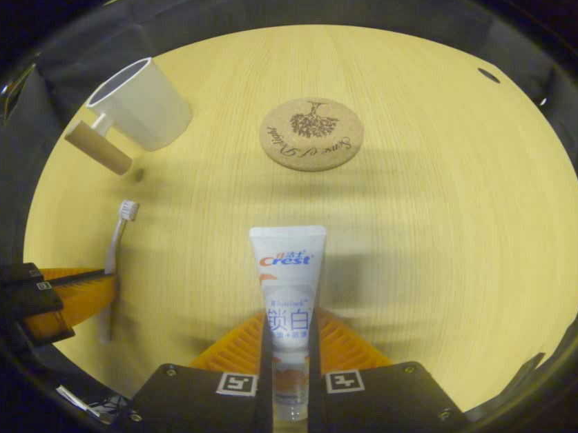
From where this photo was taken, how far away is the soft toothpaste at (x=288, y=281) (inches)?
Close to 4.5 inches.

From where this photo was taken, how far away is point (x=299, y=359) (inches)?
Close to 4.4 inches.

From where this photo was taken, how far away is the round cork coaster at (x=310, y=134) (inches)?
Close to 7.0 inches.

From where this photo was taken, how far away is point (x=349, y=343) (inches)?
Close to 3.7 inches.

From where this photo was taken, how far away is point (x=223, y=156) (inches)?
Close to 7.3 inches.

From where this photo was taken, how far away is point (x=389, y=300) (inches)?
Close to 5.3 inches.

